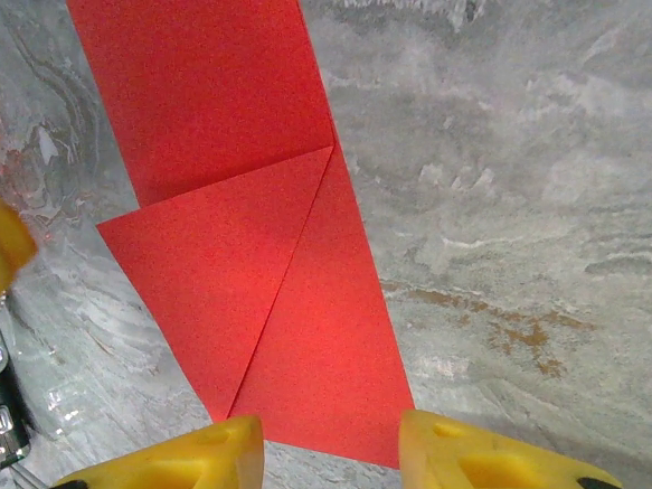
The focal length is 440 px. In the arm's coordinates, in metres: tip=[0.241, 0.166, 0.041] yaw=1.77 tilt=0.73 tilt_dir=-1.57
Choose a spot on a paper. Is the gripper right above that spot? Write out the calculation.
Paper: pixel (244, 252)
Going straight down, the gripper lands at: (403, 378)
Error right in the image ≈ -0.058 m
Error up in the image ≈ 0.026 m
Image right, in the arm's axes = (cos(yaw), sin(yaw)) = (cos(1.77), sin(1.77)) = (-0.198, 0.980)
Image up, in the arm's axes = (-sin(yaw), cos(yaw)) = (-0.980, -0.198)
Move = error right · image right + error up · image up = -0.058 · (-0.198, 0.980) + 0.026 · (-0.980, -0.198) = (-0.014, -0.062) m
Target = tip + move = (0.241, 0.166) + (-0.014, -0.062) = (0.227, 0.104) m
Distance to move = √((-0.014)² + (-0.062)²) = 0.064 m
Lined up (within 0.02 m)? 0.064 ≥ 0.02, so no
